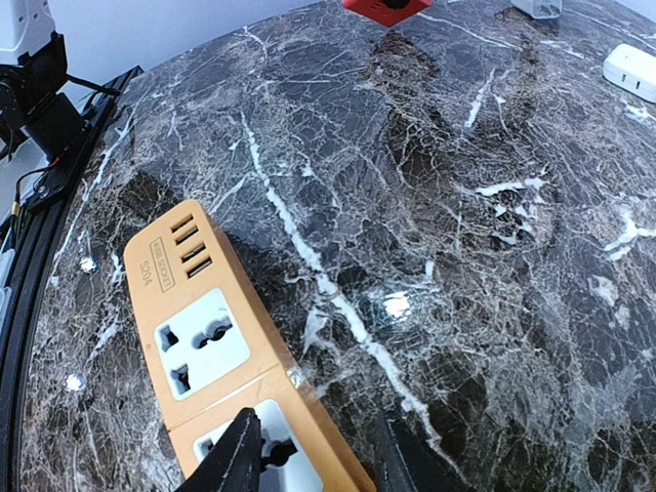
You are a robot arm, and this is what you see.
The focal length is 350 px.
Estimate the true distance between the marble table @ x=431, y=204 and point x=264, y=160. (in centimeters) Looks like 11.0 cm.
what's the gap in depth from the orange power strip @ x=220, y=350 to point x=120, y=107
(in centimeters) Point x=120, y=107 is 26.1 cm farther back.
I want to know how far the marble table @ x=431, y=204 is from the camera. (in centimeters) Close to 16.7 cm.
